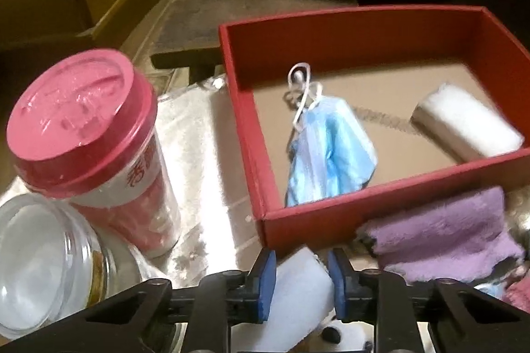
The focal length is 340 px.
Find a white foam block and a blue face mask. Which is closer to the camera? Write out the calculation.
White foam block: pixel (300, 296), depth ≈ 12.3 cm
Blue face mask: pixel (332, 154), depth ≈ 25.4 cm
Compare the depths: 12.3 < 25.4
Closer to the camera: white foam block
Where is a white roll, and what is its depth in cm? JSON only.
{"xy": [469, 127], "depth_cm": 27.3}
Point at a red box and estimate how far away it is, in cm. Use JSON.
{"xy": [335, 217], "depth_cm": 19.6}
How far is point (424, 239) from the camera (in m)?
0.21
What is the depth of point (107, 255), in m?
0.12
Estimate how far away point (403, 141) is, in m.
0.29
